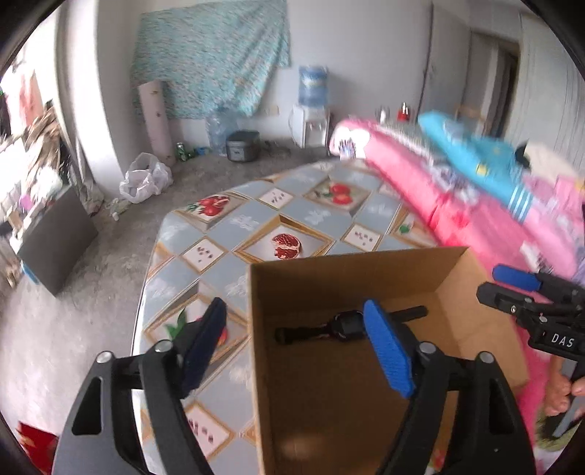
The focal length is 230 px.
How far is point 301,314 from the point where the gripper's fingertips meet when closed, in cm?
18.1

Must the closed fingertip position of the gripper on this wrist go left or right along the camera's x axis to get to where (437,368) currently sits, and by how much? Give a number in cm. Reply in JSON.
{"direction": "right", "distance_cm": 5.0}

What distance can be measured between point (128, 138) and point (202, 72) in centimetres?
80.2

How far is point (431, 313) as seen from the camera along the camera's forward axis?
0.299 metres

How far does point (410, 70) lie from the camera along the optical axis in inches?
61.28

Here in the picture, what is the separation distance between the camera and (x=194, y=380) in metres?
0.064

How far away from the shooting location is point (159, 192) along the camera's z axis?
1.347m

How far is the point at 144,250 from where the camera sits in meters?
1.006

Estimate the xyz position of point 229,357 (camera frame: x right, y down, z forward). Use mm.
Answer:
(-83, 146, 262)

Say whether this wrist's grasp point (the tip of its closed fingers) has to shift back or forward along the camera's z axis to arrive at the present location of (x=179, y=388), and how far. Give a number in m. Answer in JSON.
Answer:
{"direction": "back", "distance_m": 0.075}

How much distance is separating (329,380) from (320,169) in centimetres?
52.0

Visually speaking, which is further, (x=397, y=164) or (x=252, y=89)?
(x=252, y=89)

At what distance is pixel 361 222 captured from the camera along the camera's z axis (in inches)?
17.59

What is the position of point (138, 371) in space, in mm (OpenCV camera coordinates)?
(-55, 45, 56)

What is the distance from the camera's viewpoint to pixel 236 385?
0.778 feet

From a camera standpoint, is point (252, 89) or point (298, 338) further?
point (252, 89)

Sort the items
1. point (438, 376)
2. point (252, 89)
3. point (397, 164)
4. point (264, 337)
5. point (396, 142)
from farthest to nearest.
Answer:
point (252, 89) > point (396, 142) > point (397, 164) > point (264, 337) > point (438, 376)

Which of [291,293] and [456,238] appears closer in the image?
[291,293]

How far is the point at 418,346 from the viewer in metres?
0.069

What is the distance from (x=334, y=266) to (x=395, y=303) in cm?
14.6

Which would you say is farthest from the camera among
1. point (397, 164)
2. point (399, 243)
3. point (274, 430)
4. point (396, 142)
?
point (396, 142)

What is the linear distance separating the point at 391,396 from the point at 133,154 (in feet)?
6.643

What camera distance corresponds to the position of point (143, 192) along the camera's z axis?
49.13 inches

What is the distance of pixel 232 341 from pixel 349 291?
0.564ft

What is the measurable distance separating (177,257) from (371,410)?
391 millimetres

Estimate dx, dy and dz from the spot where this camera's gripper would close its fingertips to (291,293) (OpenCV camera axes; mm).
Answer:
(-1, 23, 141)

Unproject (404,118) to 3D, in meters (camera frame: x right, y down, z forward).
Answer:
(0.684, -0.781, 1.088)
